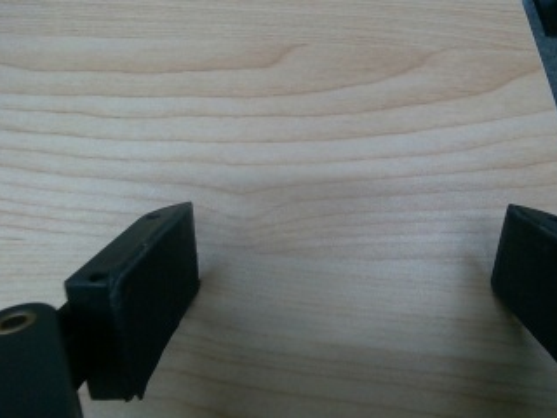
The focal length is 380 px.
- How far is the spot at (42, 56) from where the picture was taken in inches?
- ~5.9 inches.
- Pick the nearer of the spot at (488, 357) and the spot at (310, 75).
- The spot at (488, 357).
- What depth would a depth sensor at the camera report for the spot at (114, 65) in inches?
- ~5.7 inches.
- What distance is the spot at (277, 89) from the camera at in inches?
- ~5.3 inches.
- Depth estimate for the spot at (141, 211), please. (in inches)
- ~4.6 inches.
